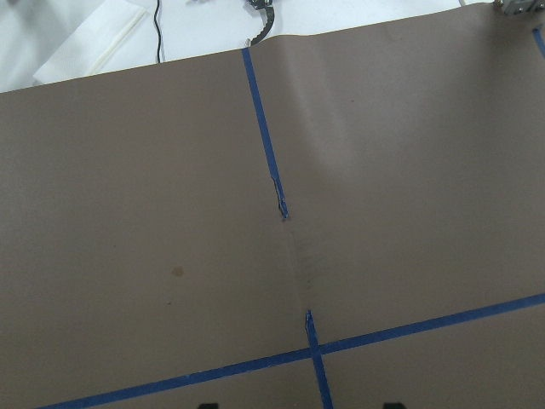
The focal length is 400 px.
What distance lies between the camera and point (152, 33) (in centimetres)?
68.8

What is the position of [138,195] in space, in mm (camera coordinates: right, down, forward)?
(-163, -14, 480)

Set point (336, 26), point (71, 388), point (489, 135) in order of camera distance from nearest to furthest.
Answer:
point (71, 388)
point (489, 135)
point (336, 26)

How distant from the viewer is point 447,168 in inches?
18.97

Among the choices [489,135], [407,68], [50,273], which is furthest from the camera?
[407,68]

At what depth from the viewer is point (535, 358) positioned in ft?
1.340

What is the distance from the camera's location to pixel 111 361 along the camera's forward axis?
0.417 m

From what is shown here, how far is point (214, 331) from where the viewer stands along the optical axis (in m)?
0.425

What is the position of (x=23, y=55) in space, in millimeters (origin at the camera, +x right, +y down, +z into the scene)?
(-430, -261, 680)

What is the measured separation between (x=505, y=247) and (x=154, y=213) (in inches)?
16.01

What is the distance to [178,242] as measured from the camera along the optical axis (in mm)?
459

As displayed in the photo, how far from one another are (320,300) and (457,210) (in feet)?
0.634

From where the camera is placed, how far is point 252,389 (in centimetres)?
40.5

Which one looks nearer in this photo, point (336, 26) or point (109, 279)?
point (109, 279)

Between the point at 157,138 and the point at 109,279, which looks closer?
the point at 109,279

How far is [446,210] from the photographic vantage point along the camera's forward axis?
46.4 centimetres

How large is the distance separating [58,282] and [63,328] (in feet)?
0.170

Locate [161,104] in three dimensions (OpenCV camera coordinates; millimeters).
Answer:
(-147, -135, 522)

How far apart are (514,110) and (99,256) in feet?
1.781

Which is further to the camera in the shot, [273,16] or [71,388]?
[273,16]

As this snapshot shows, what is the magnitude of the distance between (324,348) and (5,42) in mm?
738

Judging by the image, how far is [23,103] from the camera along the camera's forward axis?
528mm

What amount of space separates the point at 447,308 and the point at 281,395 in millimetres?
199
